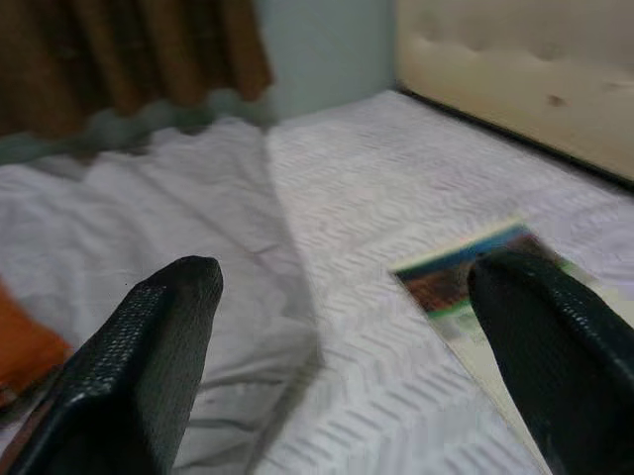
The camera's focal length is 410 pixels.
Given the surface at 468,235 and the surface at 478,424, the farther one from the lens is the surface at 468,235.
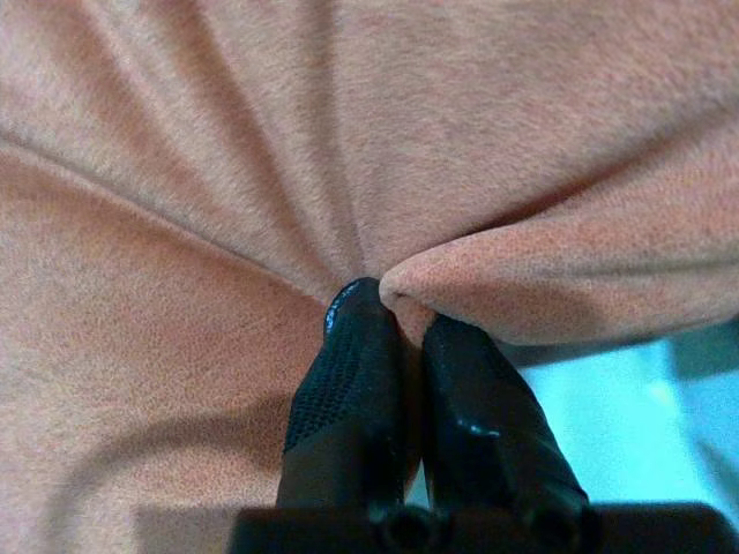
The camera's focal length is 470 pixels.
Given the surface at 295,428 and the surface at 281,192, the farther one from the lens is the surface at 281,192.
